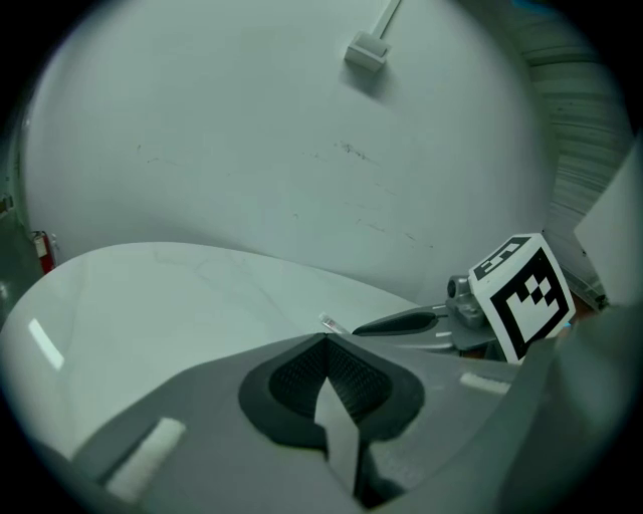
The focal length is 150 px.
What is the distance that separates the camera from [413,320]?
0.492 feet

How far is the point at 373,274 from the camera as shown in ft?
1.548

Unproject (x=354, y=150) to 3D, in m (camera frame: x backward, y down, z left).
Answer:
(-0.303, -0.251, -0.069)

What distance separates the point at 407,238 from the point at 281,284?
0.383 m

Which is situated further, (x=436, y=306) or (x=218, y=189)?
(x=218, y=189)

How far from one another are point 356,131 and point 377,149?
6.6cm

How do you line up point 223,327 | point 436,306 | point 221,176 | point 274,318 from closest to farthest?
1. point 436,306
2. point 223,327
3. point 274,318
4. point 221,176

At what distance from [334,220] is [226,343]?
33.5 centimetres

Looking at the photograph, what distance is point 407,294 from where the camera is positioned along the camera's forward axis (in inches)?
21.44

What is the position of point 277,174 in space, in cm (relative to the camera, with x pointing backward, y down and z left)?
(-30.7, -19.0, 10.4)

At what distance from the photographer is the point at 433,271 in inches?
20.24

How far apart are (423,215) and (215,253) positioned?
578 mm

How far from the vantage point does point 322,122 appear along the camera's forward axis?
0.267 metres

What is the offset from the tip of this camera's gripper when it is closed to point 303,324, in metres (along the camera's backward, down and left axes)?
(-0.135, 0.060, 0.042)

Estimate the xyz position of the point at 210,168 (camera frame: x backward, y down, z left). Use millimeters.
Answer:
(-272, -210, 263)

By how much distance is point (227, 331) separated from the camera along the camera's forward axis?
0.180 meters

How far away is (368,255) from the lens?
43.8 cm

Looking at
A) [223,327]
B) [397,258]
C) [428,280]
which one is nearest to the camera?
[223,327]

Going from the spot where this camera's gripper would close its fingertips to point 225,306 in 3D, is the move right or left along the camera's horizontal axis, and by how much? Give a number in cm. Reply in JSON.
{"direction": "left", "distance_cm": 16.7}

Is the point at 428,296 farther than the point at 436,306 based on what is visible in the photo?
Yes

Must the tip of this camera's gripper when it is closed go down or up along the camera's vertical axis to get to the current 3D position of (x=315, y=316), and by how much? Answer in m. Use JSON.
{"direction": "down", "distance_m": 0.055}

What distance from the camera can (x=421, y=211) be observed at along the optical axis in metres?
0.395

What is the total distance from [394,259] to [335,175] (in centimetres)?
30.9

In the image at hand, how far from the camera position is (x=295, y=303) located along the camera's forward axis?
0.283 metres

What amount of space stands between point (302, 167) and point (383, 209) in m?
0.229

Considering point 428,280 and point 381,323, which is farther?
point 428,280

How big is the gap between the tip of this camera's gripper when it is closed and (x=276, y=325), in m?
0.151
